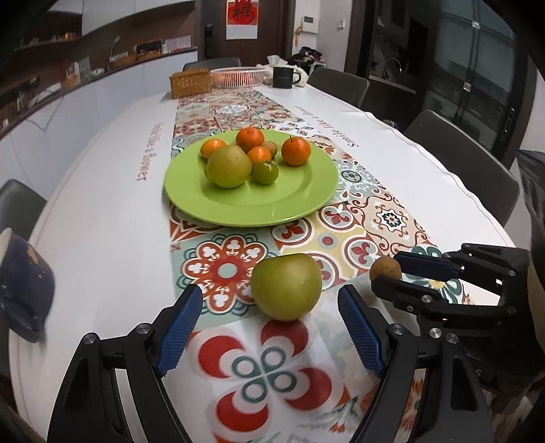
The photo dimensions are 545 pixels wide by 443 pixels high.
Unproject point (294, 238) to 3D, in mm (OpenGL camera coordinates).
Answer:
(24, -7, -201)

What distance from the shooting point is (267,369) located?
123 millimetres

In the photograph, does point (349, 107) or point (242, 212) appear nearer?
point (242, 212)

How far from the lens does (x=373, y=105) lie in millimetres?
1702

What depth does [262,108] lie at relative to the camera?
482mm

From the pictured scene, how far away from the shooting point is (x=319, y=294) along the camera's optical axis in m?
0.136

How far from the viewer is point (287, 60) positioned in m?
1.658

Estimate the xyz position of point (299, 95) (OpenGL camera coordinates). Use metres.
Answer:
(0.107, 0.490, -0.635)

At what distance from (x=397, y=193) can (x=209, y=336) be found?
297 millimetres

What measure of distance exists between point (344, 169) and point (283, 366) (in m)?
0.270

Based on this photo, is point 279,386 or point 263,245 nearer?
point 279,386

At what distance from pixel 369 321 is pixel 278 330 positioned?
8.2 cm

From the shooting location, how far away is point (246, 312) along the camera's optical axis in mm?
151

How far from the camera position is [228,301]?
15.6 centimetres

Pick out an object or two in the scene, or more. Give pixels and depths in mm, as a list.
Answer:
- green plate [252,208]: 207 mm
- long table [102,211]: 217 mm
- round green apple [286,286]: 122 mm
- large green fruit [229,166]: 209 mm

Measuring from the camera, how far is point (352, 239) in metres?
0.204

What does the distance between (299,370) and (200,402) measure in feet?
0.244

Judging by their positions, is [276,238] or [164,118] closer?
[276,238]
